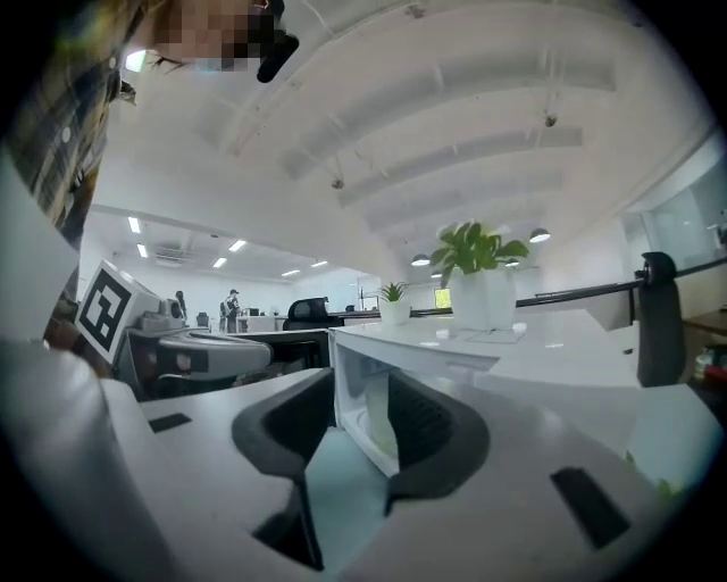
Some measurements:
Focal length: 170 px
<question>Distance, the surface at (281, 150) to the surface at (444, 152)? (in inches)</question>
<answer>about 114 in</answer>
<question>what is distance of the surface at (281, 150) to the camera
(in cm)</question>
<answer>about 227 cm</answer>
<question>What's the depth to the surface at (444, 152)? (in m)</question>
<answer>about 2.51 m</answer>
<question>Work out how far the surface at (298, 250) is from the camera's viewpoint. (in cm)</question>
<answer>about 329 cm</answer>
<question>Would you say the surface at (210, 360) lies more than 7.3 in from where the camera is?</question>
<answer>nope</answer>
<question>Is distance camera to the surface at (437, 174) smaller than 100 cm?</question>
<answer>nope</answer>
